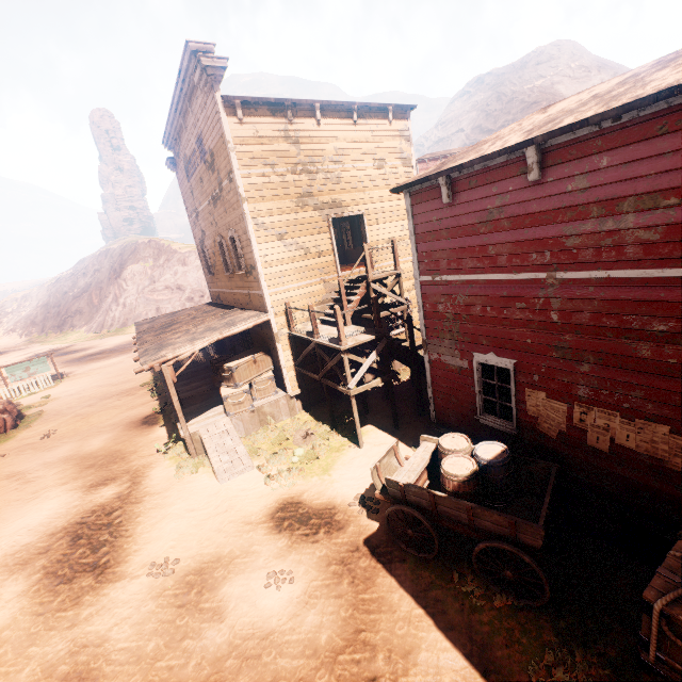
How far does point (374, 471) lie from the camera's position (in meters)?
7.34

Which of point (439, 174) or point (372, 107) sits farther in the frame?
point (372, 107)

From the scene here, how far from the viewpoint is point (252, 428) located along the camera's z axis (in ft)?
41.8

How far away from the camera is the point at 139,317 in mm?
50312

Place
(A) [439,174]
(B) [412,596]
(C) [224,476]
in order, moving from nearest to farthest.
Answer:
(B) [412,596]
(A) [439,174]
(C) [224,476]

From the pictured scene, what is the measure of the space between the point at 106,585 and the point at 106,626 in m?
1.10

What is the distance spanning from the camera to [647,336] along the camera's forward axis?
4879mm

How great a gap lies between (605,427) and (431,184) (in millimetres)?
5580

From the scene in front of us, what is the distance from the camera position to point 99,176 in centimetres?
7575

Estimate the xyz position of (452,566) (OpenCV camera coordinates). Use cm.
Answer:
(210, 425, 644)

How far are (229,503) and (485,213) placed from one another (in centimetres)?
938

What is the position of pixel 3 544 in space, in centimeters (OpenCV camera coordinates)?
(-924, 556, 934)

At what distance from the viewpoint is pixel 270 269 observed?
12273 millimetres

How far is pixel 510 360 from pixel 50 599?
433 inches

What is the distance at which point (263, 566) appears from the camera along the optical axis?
7.21 m

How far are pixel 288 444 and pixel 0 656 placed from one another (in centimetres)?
734

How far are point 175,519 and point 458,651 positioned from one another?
7.35 metres

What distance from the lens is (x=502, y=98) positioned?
6806 centimetres

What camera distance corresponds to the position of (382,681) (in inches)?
196

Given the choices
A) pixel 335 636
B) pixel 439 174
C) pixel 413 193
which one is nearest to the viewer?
pixel 335 636

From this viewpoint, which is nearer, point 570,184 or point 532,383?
point 570,184

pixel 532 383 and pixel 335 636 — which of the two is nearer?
pixel 335 636

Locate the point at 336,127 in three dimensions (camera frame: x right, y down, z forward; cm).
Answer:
(-18, -805, 1284)
